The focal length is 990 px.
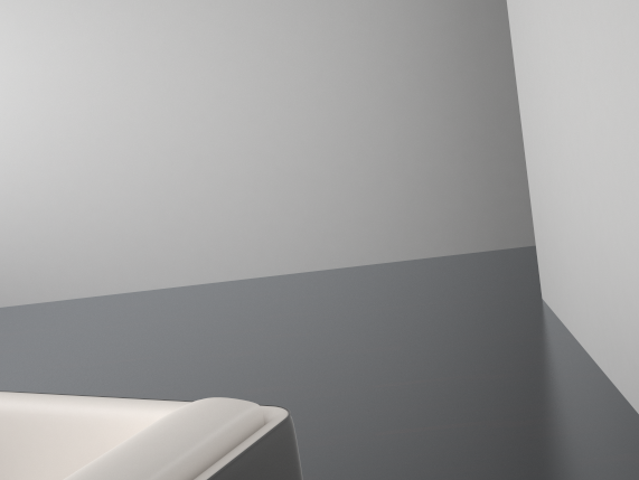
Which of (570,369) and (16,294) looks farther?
(16,294)

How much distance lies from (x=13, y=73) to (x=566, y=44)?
4.14 m

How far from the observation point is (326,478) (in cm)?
339

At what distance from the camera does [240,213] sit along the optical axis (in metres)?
6.72

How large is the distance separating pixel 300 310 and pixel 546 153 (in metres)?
1.81

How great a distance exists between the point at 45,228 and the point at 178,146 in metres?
1.10

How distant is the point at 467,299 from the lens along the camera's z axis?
551 centimetres

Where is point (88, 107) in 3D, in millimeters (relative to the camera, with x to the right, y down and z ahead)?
(-1576, -898, 6623)

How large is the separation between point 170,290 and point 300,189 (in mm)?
1118

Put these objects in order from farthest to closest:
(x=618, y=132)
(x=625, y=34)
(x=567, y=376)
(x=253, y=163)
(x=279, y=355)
1. (x=253, y=163)
2. (x=279, y=355)
3. (x=567, y=376)
4. (x=618, y=132)
5. (x=625, y=34)

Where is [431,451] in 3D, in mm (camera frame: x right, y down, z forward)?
(381, 718, 3503)

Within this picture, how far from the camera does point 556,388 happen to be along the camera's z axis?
13.0ft

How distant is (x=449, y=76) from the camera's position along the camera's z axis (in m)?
6.52

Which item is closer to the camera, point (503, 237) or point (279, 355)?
point (279, 355)

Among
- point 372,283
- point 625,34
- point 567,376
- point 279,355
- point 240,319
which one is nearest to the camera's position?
point 625,34

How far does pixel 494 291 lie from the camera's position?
560 cm

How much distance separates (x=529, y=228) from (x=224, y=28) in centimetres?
245

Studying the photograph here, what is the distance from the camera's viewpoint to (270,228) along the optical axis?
6.73m

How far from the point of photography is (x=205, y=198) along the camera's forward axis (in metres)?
6.71

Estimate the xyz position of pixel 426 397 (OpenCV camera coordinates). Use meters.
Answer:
(0.42, 0.62, 4.04)

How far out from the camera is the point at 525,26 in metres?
4.65

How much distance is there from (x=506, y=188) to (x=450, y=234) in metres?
0.48

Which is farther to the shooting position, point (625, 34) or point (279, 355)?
point (279, 355)
